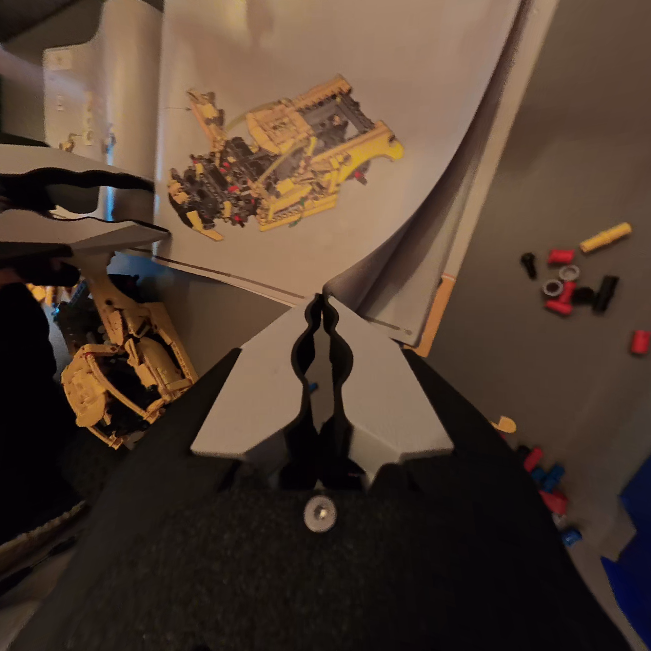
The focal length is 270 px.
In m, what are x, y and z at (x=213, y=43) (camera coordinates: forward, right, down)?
(0.190, -0.078, -0.195)

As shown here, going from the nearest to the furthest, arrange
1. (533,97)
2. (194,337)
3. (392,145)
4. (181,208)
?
(533,97) → (392,145) → (181,208) → (194,337)

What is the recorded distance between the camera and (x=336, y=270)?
0.189m

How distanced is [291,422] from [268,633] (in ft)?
0.121

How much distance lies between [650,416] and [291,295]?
205 millimetres

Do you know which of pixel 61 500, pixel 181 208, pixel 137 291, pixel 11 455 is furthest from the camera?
pixel 61 500

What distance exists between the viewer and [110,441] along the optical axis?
274 millimetres

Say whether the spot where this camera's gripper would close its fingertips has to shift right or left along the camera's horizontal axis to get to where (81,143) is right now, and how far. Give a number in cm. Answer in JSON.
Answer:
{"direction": "left", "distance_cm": 27.8}

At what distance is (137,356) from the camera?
244mm

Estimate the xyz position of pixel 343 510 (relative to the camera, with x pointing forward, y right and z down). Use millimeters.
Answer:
(50, 3, 34)

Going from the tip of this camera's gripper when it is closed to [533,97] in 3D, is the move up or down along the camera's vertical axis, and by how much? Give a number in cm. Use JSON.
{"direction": "up", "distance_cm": 9.5}

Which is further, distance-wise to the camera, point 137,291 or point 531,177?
point 137,291

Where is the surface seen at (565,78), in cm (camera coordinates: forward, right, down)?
(12.5, 11.0, -11.3)

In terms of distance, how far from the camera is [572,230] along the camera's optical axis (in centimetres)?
13.1

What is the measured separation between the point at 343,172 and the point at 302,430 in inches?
6.55

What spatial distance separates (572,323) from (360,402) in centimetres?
12.8

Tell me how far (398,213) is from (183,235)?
0.592ft

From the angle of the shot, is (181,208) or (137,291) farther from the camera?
(137,291)

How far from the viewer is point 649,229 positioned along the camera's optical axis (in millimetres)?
119

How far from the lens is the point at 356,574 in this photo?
4.3cm

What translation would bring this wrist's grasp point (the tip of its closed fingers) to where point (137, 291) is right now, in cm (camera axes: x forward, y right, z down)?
(14.1, -20.1, -2.2)

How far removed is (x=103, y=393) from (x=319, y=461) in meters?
0.190

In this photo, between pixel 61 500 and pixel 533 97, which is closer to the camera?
pixel 533 97

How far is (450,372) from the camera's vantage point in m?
0.163

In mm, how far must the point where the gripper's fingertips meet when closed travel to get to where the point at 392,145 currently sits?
101

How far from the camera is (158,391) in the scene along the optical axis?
0.806 feet

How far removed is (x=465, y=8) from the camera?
0.138 m
